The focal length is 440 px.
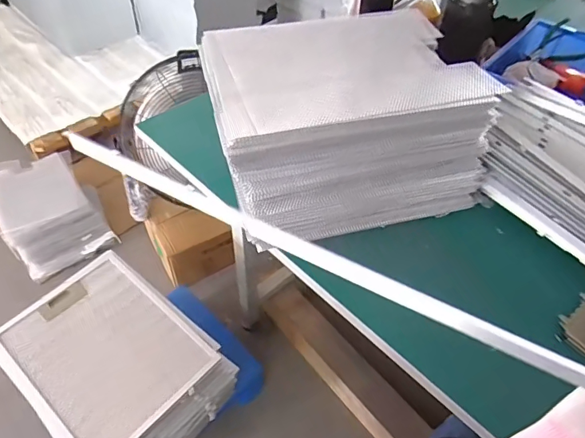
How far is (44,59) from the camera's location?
6.165 feet

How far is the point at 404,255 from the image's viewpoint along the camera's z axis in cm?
67.2

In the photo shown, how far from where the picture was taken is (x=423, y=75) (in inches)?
23.57

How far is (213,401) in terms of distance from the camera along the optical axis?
92.8 cm

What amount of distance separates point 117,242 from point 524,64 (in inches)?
49.27

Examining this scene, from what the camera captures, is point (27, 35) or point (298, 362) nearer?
point (298, 362)

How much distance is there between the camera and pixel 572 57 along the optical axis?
0.85m

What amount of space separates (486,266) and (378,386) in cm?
58.3

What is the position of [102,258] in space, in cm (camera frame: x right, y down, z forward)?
(-40.0, 8.4, 92.4)

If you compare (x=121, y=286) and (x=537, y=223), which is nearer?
(x=537, y=223)

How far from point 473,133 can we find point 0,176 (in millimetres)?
1433

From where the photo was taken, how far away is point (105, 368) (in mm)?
778

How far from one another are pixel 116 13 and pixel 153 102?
1107 mm

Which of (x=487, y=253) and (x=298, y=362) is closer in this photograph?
(x=487, y=253)

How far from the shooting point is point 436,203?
66.0 centimetres

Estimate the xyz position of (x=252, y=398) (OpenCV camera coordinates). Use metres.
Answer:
(-0.106, 0.473, 1.160)

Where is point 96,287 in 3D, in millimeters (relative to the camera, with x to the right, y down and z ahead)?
(-390, 136, 874)

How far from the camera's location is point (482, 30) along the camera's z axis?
2.422 feet

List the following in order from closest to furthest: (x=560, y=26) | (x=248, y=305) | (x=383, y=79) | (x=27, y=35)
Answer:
1. (x=383, y=79)
2. (x=560, y=26)
3. (x=248, y=305)
4. (x=27, y=35)

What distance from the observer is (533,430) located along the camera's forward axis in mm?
318

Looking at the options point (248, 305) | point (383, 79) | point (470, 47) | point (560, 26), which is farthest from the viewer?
point (248, 305)

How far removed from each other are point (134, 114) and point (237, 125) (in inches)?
28.52

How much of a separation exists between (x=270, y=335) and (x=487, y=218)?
2.675 ft
